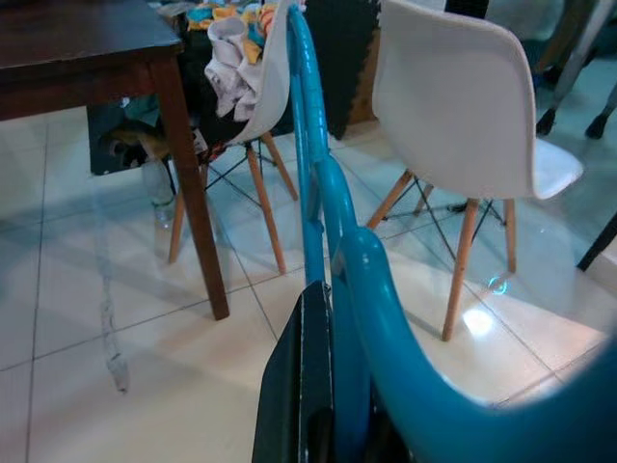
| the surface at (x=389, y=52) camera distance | 0.755 m |
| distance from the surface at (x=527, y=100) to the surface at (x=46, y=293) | 1.235 m |
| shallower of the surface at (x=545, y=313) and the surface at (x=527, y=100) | The surface at (x=527, y=100) |
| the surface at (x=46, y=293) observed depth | 1.091 m |
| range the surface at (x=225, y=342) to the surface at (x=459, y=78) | 0.794 m |
